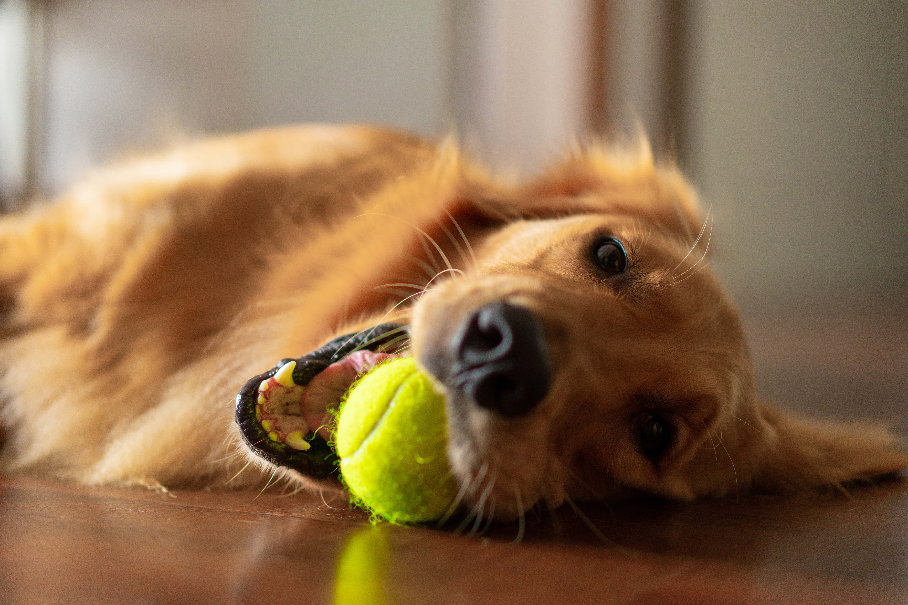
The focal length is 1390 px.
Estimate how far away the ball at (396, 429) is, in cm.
56.2
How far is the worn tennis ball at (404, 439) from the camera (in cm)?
56.2
